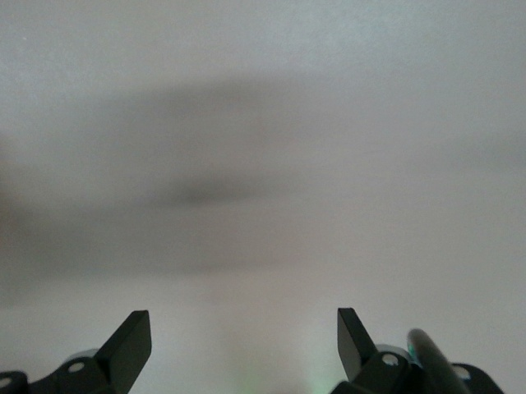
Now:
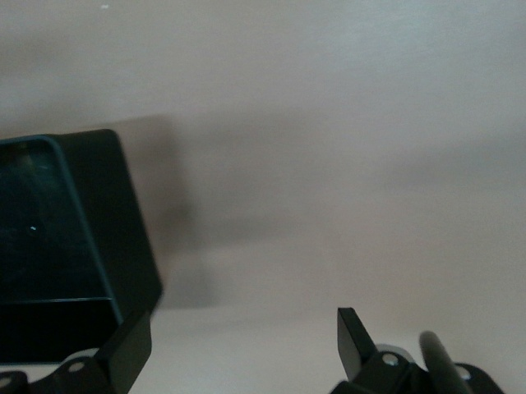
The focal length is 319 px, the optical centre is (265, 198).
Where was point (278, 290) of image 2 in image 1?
[77, 271]
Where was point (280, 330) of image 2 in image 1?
[83, 301]
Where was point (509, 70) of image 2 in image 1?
[216, 135]
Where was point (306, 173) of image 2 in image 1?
[86, 187]
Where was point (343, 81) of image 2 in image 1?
[103, 125]
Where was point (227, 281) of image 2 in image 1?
[36, 261]
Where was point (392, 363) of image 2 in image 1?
on the gripper
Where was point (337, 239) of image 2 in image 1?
[115, 237]
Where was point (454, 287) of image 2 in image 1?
[203, 280]
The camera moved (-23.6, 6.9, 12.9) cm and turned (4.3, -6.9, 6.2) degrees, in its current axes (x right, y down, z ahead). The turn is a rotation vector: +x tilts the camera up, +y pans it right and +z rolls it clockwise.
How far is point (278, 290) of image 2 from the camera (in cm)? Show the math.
In image 1: (77, 271)
Lens distortion: small
Without the rotation = (77, 271) rotated by (-4.3, 6.9, -6.2) degrees = (132, 309)
Shift in x = 132 - 278 = -146 px
Pixels from centre = 132 - 265 = -133 px
Depth = (focal length × move right - pixels from centre × move ahead) / shift = (319 × (-23.6) - (-133) × 12.9) / (-146) = (-7528.4 - (-1715.7)) / (-146) = -5812.7 / (-146) = 39.8 cm
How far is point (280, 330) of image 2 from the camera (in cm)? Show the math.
In image 1: (83, 301)
Lens distortion: small
Without the rotation = (83, 301) rotated by (-4.3, 6.9, -6.2) degrees = (139, 338)
Shift in x = 139 - 280 = -141 px
Pixels from centre = 139 - 265 = -126 px
Depth = (focal length × move right - pixels from centre × move ahead) / shift = (319 × (-23.6) - (-126) × 12.9) / (-141) = (-7528.4 - (-1625.4)) / (-141) = -5903 / (-141) = 41.9 cm
